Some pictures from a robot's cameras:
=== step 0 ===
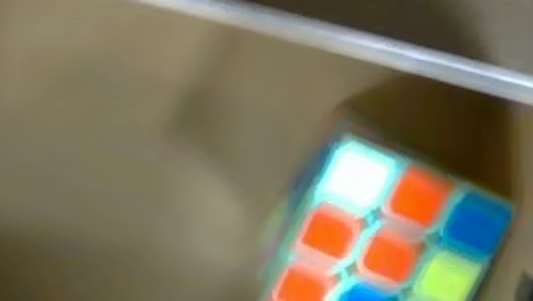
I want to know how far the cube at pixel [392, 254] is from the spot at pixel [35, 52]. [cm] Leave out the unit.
14.9
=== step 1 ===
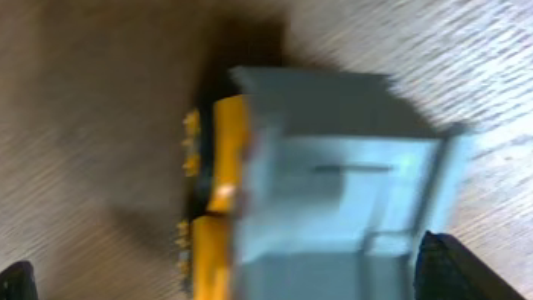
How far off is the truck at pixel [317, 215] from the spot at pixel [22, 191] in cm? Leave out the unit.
11.2
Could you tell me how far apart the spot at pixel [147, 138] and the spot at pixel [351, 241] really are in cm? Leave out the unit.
8.0
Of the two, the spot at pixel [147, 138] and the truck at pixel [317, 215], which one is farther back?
spot at pixel [147, 138]
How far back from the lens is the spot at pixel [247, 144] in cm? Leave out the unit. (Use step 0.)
24.7
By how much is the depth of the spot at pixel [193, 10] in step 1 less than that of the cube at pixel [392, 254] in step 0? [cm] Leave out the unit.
5.1
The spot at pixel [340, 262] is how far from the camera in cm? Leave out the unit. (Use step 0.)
19.9
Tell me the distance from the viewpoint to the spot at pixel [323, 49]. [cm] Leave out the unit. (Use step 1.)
16.3
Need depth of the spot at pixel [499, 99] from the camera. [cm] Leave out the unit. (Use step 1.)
18.6
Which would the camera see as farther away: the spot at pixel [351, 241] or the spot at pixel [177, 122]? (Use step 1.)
spot at pixel [177, 122]
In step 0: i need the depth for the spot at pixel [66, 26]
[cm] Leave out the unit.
23.8
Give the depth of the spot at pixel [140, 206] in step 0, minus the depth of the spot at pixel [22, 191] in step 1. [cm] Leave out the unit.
8.4
